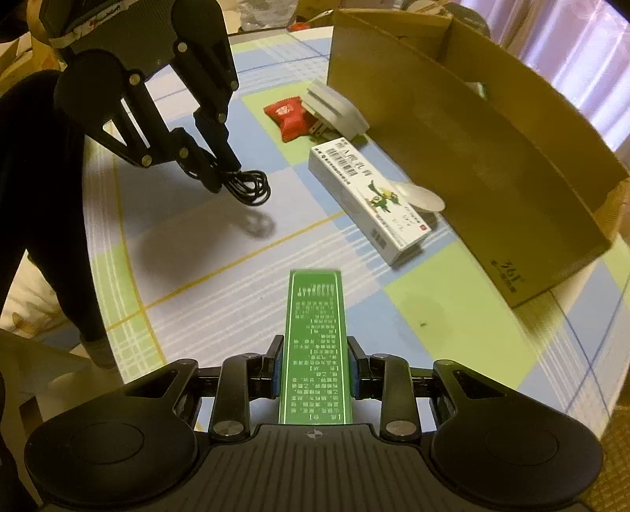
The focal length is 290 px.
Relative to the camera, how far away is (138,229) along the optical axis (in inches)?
9.02

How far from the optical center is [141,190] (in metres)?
0.247

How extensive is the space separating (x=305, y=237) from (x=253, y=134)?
141 mm

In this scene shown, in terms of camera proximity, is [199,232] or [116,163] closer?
[199,232]

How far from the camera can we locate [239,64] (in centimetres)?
35.5

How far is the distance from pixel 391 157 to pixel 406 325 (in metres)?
0.179

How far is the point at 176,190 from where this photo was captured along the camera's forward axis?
0.819 ft

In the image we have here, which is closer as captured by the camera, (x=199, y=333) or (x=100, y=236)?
(x=199, y=333)

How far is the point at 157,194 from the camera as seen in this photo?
0.246 meters

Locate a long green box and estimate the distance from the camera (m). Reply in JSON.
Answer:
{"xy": [315, 339], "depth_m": 0.128}

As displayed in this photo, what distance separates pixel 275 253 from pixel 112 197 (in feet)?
0.606

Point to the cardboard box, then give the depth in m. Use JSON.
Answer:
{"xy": [492, 158], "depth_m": 0.180}

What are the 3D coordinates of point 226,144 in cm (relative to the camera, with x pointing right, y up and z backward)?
(-6.5, 9.4, -19.4)

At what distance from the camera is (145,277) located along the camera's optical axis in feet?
0.697

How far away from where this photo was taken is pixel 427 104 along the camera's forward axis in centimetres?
20.7

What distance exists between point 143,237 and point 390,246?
8.27 inches

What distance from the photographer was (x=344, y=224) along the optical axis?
250 millimetres

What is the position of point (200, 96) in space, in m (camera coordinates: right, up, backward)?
(-0.078, 0.121, -0.163)

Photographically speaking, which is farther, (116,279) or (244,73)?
(244,73)
